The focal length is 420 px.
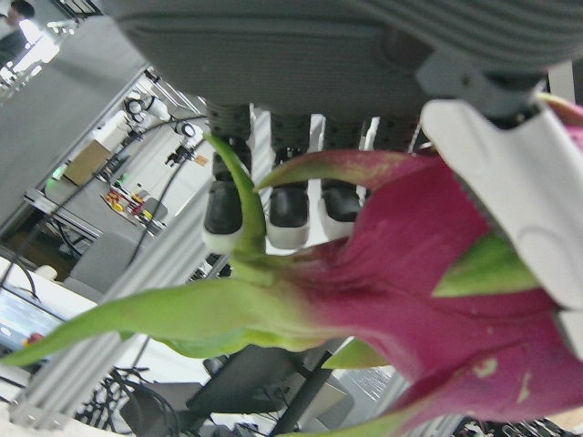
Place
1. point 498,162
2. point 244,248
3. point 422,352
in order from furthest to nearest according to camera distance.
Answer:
point 244,248 > point 422,352 > point 498,162

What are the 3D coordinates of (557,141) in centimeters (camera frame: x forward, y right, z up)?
(6.3, 4.0, 1.1)

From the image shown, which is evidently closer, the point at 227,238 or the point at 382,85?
the point at 382,85

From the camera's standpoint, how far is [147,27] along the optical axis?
7.6 centimetres

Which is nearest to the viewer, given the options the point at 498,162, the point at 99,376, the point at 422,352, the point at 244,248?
the point at 498,162

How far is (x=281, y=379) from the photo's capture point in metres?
1.008

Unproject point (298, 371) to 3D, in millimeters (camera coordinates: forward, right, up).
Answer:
(1032, 13, -381)

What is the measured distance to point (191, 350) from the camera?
14.8cm

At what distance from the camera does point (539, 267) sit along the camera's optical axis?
0.238 feet

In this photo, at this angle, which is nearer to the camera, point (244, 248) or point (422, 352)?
point (422, 352)

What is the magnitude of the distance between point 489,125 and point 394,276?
51 mm

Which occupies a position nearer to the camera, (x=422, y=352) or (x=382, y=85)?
(x=382, y=85)

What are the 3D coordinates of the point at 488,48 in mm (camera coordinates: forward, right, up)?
(62, 29, 25)

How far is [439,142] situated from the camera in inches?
2.97

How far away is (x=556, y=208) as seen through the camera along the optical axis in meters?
0.065

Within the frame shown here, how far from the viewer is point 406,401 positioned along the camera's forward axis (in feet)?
0.364

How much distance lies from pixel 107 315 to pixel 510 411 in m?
0.117

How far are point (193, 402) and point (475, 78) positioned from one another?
857mm

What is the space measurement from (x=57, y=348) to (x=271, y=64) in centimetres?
12.8

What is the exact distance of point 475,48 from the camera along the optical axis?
0.204 ft

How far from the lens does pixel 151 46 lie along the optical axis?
0.266 feet

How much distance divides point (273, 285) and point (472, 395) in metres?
0.057
